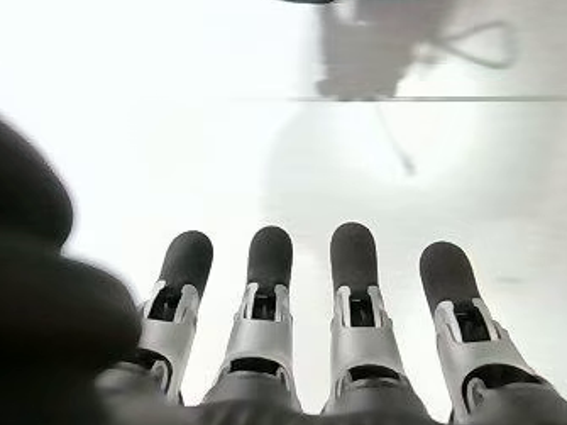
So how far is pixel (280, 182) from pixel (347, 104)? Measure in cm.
10.4 centimetres
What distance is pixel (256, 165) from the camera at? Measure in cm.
54.0 centimetres
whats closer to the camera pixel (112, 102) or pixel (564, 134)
pixel (564, 134)
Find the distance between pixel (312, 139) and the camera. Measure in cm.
52.4 centimetres
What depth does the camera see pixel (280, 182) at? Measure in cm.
53.9 centimetres
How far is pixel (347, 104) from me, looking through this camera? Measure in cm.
51.0 centimetres
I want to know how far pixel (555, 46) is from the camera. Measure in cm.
46.4 centimetres
